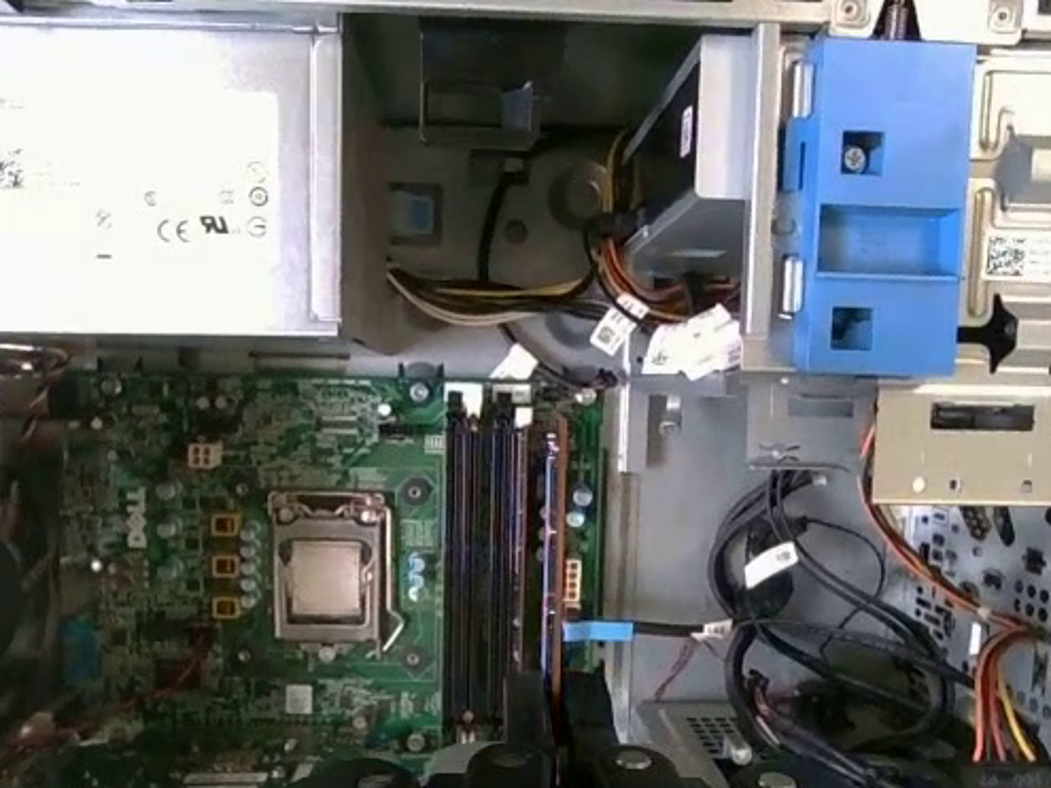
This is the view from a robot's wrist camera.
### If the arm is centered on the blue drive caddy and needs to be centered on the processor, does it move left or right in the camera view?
left

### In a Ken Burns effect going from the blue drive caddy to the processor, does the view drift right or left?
left

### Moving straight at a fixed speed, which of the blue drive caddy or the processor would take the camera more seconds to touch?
the processor

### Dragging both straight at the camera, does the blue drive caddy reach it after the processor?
no

